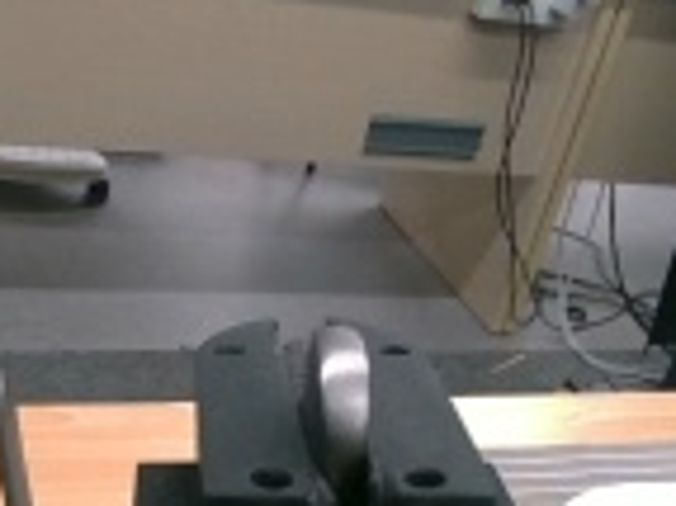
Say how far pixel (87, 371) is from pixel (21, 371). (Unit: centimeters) About 10.2 centimeters.
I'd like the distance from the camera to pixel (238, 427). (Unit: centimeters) About 8.7 centimeters.
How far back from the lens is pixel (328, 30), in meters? About 1.591 meters.
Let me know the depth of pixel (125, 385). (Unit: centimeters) About 154.3 centimeters.
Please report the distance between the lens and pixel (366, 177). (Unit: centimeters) About 256.7 centimeters.
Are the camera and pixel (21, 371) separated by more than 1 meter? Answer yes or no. Yes.
